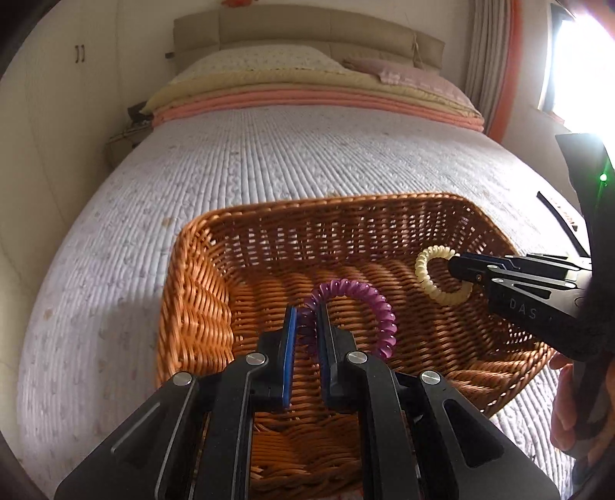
> Could you tell me how far apart the quilted bed @ (269, 161) and the wicker basket @ (192, 307) really are? Spell it out.
thirty-two centimetres
> Does the spot at pixel (260, 260) appear closer to the camera than the spot at pixel (225, 342) in this picture? Reply YES or NO.
NO
> Along the viewing direction, how far away is the quilted bed @ (269, 161)? Spell it out.
thirty-eight centimetres
> Depth ordering question: the spot at pixel (365, 81) in front of the spot at pixel (341, 337) relative to the camera? Reply YES or NO.
NO
> I'd like the distance from the camera to the wicker basket @ (192, 307). Spell it out.
thirteen centimetres
> Which one's nearer, the spot at pixel (457, 145) or the spot at pixel (195, 172)?
the spot at pixel (195, 172)
